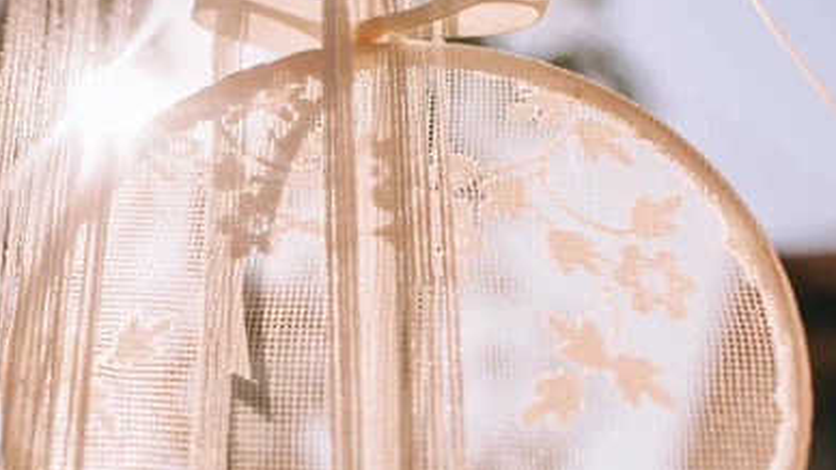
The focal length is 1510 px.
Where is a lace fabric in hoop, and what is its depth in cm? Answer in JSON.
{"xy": [548, 404], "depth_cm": 36.8}
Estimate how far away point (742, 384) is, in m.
0.369
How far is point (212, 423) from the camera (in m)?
0.376
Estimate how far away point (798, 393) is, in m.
0.367
